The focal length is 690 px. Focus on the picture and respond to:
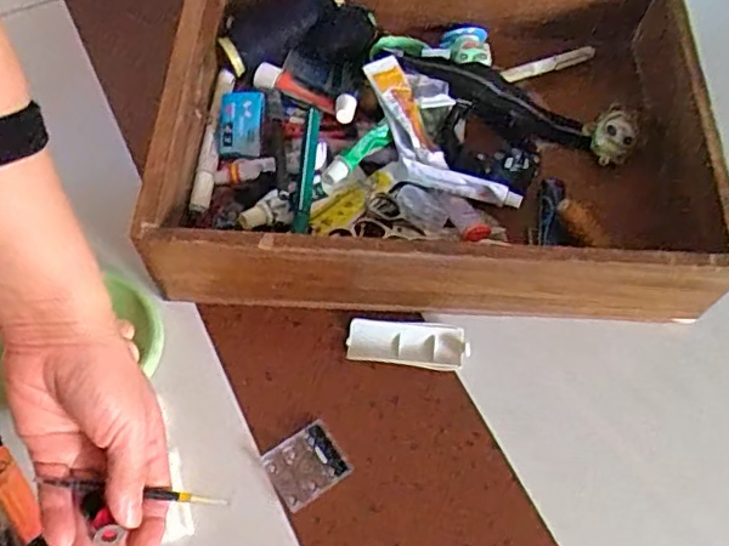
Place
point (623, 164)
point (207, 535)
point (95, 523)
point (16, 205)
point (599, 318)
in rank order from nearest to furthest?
point (16, 205) < point (95, 523) < point (207, 535) < point (599, 318) < point (623, 164)

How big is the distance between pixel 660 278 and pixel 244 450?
310 mm

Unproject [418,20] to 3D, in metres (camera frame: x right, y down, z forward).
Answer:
(0.051, -0.238, 0.651)

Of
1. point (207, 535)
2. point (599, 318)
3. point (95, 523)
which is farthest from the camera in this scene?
point (599, 318)

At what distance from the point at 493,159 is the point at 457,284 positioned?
10.6 cm

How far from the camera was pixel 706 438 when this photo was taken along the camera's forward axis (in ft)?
1.623

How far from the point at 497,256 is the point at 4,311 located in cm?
28.9

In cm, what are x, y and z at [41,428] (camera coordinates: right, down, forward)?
(-17.6, 8.5, 37.7)

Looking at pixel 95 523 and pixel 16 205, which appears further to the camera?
pixel 95 523

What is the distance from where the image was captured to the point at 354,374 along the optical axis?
1.672ft

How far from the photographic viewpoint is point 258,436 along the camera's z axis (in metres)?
0.487

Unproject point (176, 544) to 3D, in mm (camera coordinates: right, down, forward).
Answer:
(-121, 176, 448)

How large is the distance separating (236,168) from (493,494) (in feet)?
1.018

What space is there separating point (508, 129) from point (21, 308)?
41.3 centimetres

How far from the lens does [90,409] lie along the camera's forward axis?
1.175 ft

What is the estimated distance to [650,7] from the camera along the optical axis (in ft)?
1.990

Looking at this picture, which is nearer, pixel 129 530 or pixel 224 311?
pixel 129 530

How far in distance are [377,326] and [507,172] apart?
0.155 metres

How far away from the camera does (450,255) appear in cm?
45.6

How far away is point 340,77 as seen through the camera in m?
0.593

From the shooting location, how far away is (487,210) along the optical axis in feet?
1.780

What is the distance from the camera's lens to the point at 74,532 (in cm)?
36.8

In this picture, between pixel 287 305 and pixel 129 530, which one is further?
pixel 287 305
